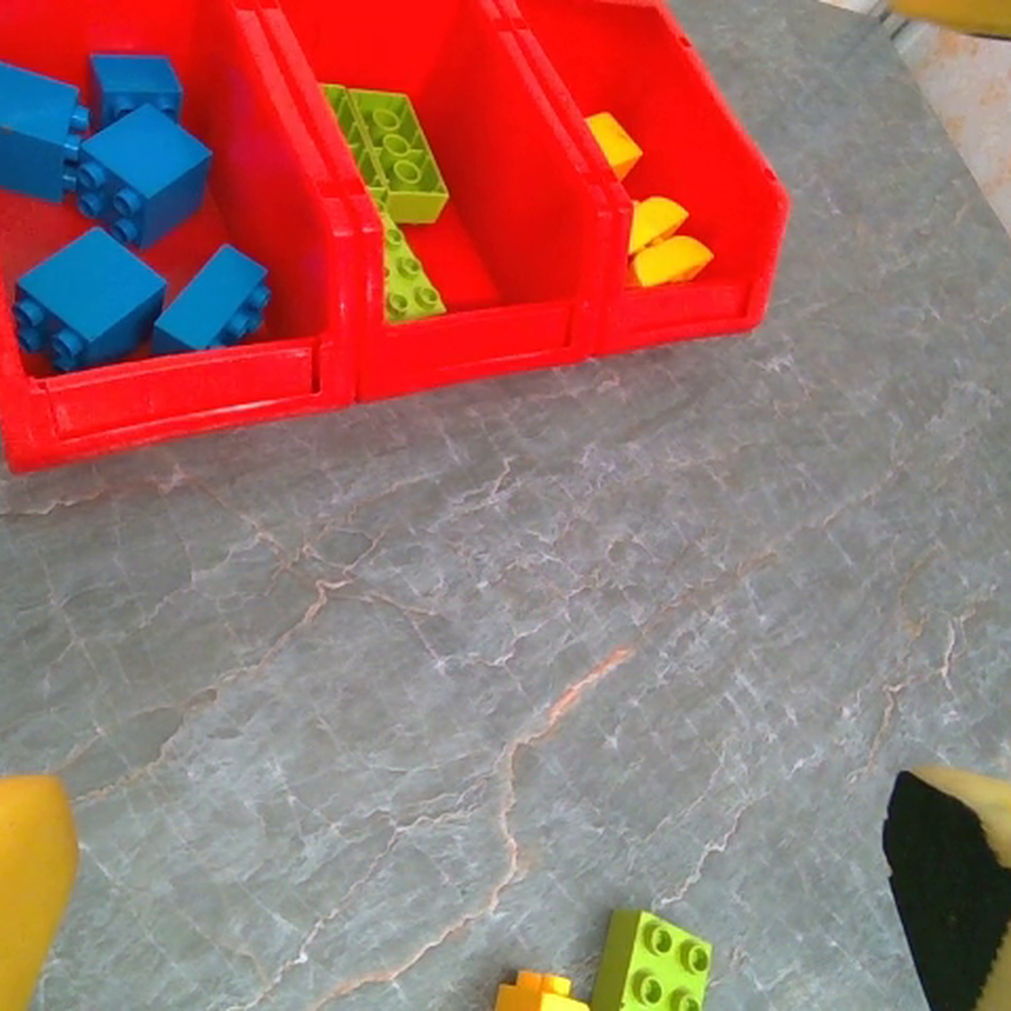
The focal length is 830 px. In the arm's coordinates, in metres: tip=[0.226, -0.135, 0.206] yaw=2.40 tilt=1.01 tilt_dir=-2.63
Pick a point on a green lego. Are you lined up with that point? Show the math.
Green lego: pixel (653, 963)
Where the gripper would land if lowered straight down: (191, 891)
Error right in the picture ≈ 0.154 m
Error up in the picture ≈ -0.020 m
Picture right, in the arm's axes = (cos(yaw), sin(yaw)) = (cos(2.40), sin(2.40)) = (-0.737, 0.675)
Picture up, in the arm's axes = (-sin(yaw), cos(yaw)) = (-0.675, -0.737)
Move = error right * picture right + error up * picture up = 0.154 * (-0.737, 0.675) + (-0.020) * (-0.675, -0.737) = (-0.100, 0.119) m
Target = tip + move = (0.226, -0.135) + (-0.100, 0.119) = (0.126, -0.016) m
Distance to move = sqrt((-0.100)^2 + 0.119^2) = 0.155 m
Lined up (within 0.02 m)? 0.155 >= 0.02, so no
